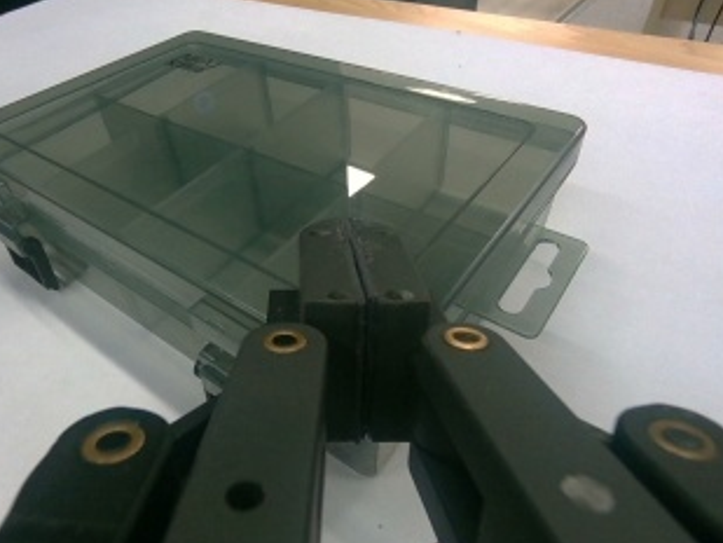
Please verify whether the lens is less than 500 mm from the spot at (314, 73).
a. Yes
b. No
a.

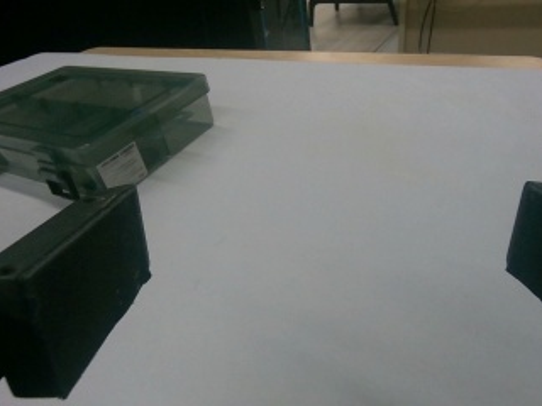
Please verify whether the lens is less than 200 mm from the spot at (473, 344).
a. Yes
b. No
a.

